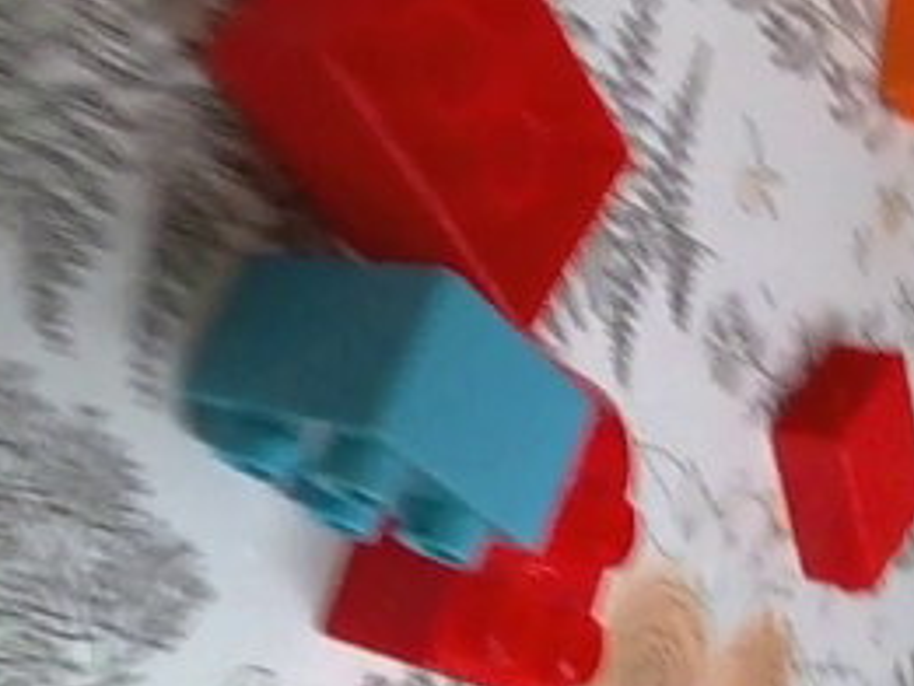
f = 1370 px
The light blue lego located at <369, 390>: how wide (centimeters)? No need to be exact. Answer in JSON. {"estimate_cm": 4}
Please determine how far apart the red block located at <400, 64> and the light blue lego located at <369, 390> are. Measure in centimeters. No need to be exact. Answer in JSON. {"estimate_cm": 3}
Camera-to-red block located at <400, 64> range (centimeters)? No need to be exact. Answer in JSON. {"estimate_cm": 15}
